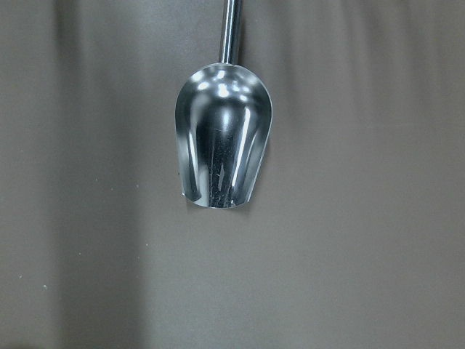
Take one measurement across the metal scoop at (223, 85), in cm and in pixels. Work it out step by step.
Actual size ≈ 19.2 cm
Endpoints: (223, 15), (223, 207)
Size in pixels = 207 - 15 = 192 px
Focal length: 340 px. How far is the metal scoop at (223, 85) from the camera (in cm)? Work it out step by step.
Distance = focal length · actual size / size in pixels = 340 · 19.2 / 192 = 34.0 cm
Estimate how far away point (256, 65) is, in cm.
37.3
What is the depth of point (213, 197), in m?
0.351
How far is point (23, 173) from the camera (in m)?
0.351
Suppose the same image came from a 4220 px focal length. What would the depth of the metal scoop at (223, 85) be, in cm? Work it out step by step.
Distance = focal length · actual size / size in pixels = 4220 · 19.2 / 192 = 422.0 cm
